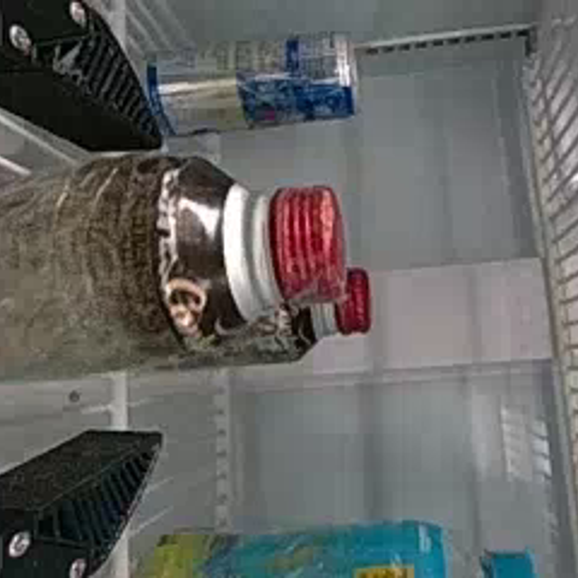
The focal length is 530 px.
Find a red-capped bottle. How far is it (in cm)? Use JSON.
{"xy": [95, 268], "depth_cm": 14.1}
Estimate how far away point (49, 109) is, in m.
0.14
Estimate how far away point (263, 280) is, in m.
0.15
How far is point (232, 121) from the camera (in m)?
0.32
